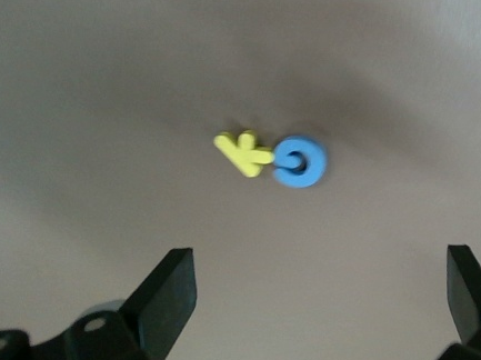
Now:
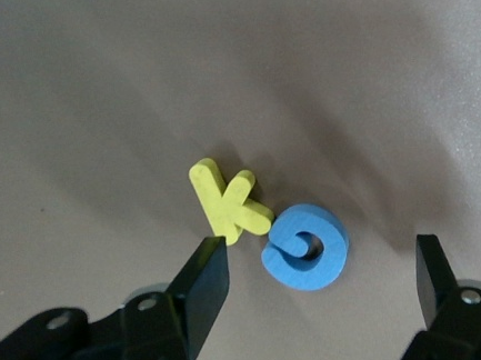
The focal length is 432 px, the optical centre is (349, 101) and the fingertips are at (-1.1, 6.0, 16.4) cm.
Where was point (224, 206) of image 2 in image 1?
[242, 153]
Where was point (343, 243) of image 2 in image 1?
[316, 150]
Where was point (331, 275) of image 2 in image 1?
[318, 173]
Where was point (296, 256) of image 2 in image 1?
[292, 167]
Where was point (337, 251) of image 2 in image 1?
[313, 155]
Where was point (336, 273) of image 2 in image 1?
[321, 171]
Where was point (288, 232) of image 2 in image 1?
[283, 155]
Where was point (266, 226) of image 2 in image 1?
[271, 157]
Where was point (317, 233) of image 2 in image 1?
[300, 150]
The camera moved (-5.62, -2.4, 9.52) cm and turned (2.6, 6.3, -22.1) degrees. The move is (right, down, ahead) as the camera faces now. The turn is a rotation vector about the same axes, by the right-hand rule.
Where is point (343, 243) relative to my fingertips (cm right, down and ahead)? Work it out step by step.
Match in image 1: (316, 150)
Lens distortion: small
Without the rotation = (316, 150) rotated by (-2.6, -6.3, 22.1) degrees = (248, 145)
Disparity in y = 145 - 243 = -98 px
Pixels from centre = 145 - 101 = 44 px
Depth = (focal length · move down - pixels from centre · move ahead) / disparity = (432 · (-2.4) - 44 · 9.52) / (-98) = (-1036.8 - 418.88) / (-98) = -1455.68 / (-98) = 14.9 cm
Right of the camera = (x - centre x) · depth / focal length = (343 - 349) · 14.9 / 432 = -0.2 cm
Down from the camera = (y - centre y) · depth / focal length = (243 - 101) · 14.9 / 432 = 4.9 cm
From the fingertips = (right, down, depth) - fingertips = (-0.2, 4.9, 14.9) - (-1.1, 6.0, 16.4) = (0.9, -1.1, -1.5) cm
Between the fingers? maybe
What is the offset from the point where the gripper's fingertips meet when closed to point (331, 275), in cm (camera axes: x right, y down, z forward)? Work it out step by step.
Match in image 1: (318, 173)
Lens distortion: small
Without the rotation = (318, 173) rotated by (-2.6, -6.3, 22.1) degrees = (241, 168)
Disparity in y = 168 - 275 = -107 px
Pixels from centre = 168 - 101 = 67 px
Depth = (focal length · move down - pixels from centre · move ahead) / disparity = (432 · (-2.4) - 67 · 9.52) / (-107) = (-1036.8 - 637.84) / (-107) = -1674.64 / (-107) = 15.7 cm
Right of the camera = (x - centre x) · depth / focal length = (331 - 349) · 15.7 / 432 = -0.7 cm
Down from the camera = (y - centre y) · depth / focal length = (275 - 101) · 15.7 / 432 = 6.3 cm
From the fingertips = (right, down, depth) - fingertips = (-0.7, 6.3, 15.7) - (-1.1, 6.0, 16.4) = (0.4, 0.3, -0.7) cm
Between the fingers? yes
